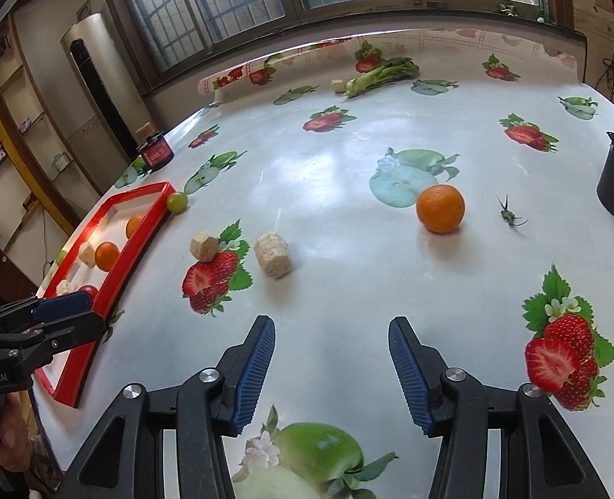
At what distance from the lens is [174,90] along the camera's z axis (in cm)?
158.0

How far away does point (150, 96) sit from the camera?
1.671 metres

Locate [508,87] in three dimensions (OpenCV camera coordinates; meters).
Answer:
(0.331, -0.276, 0.307)

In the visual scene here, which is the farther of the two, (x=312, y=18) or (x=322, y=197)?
(x=312, y=18)

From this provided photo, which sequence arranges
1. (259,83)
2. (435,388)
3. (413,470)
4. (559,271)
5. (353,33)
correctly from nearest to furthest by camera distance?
(435,388) < (413,470) < (559,271) < (259,83) < (353,33)

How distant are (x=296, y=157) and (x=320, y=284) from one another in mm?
175

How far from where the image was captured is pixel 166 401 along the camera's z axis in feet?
0.226

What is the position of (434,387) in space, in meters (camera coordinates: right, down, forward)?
(0.037, 0.041, 0.068)

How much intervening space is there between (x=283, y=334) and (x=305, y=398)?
1.78 inches

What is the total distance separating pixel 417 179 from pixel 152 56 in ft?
7.766

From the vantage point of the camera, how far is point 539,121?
0.231 meters

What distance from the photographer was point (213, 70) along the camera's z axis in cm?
138.2

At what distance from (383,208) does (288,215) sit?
0.270 ft

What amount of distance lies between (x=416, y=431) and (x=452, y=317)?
69 mm

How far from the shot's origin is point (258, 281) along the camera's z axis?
0.669ft

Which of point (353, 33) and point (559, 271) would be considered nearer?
point (559, 271)

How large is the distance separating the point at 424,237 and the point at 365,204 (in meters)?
0.059

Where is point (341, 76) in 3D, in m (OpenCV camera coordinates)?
(0.064, -0.356, 0.482)

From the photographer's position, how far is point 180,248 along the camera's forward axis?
0.867ft

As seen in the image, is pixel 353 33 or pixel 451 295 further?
pixel 353 33

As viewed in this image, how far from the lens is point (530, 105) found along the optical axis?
0.261m

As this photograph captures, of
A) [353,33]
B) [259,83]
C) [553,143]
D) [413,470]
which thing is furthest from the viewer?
[353,33]

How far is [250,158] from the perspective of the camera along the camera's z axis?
0.341 m
